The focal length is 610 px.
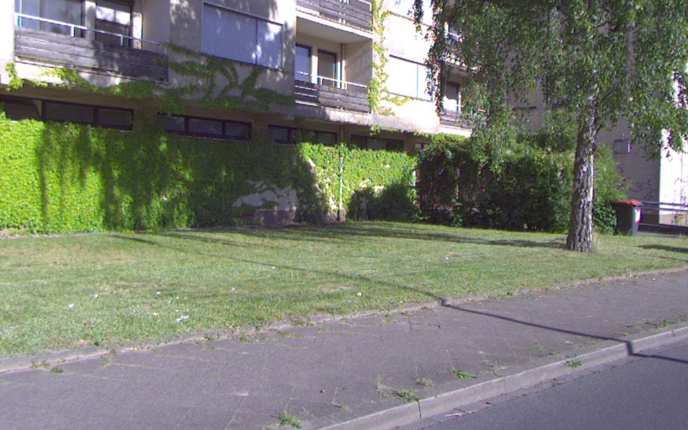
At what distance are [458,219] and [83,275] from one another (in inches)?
562

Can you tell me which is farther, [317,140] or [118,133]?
[317,140]

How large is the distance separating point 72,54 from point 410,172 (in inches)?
618

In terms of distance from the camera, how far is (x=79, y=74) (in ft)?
42.9

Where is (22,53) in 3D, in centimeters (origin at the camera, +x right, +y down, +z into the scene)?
(-675, -326, 1211)

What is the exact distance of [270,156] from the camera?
1952 cm

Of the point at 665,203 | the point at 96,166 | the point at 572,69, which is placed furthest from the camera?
the point at 665,203

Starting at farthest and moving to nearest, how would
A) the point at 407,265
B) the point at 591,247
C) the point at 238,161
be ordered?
the point at 238,161, the point at 591,247, the point at 407,265

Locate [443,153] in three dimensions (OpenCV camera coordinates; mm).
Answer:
(3154, -1920, 20076)

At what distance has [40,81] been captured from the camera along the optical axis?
1242cm

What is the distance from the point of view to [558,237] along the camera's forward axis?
15.0 meters

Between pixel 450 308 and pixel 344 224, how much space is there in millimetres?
11100

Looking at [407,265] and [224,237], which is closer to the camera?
[407,265]

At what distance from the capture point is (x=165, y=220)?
1636 centimetres

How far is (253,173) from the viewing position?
1898cm

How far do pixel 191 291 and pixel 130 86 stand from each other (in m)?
8.74

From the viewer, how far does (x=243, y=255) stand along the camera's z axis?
1032 cm

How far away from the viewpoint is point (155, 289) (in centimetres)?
699

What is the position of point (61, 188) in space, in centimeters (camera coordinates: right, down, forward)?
(-680, -60, 1408)

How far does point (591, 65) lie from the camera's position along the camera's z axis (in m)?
10.9

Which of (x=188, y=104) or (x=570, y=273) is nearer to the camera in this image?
(x=570, y=273)

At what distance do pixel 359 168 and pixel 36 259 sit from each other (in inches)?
603

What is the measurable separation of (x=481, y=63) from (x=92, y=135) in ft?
30.9
